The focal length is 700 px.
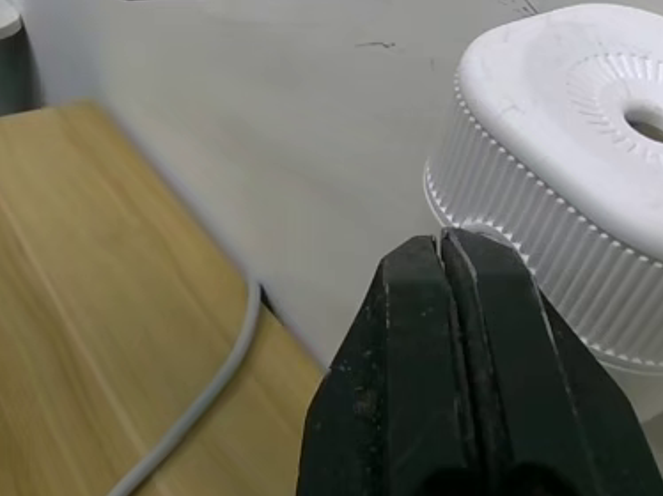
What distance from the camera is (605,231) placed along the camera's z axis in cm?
9.0

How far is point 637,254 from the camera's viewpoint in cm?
9.0

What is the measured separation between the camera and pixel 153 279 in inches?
16.67

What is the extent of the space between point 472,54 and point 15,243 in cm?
39.7

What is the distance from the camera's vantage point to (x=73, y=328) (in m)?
0.389

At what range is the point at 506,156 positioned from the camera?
9.8 centimetres

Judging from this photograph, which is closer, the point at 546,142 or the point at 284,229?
the point at 546,142

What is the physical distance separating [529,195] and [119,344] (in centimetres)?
32.3

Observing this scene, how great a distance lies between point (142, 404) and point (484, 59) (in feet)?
0.951

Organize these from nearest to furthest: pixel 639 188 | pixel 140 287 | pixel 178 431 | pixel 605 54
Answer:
pixel 639 188 < pixel 605 54 < pixel 178 431 < pixel 140 287

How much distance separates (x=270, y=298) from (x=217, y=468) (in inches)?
5.31

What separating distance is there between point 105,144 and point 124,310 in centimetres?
19.0

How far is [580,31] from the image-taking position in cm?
11.5

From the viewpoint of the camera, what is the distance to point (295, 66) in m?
0.337

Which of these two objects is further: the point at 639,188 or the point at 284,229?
the point at 284,229

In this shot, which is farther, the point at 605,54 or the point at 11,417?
the point at 11,417

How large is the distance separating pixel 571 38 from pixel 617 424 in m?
0.074

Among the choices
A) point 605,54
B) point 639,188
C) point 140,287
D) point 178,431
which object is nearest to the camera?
point 639,188

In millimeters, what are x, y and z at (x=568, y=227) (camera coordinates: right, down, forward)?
(32, -3, 93)

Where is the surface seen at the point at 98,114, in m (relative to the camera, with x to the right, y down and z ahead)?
(-0.192, -0.110, 0.579)

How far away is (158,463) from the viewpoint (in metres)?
0.326

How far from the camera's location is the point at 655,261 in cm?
9.0

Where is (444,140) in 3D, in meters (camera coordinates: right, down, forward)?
(0.019, -0.018, 0.113)
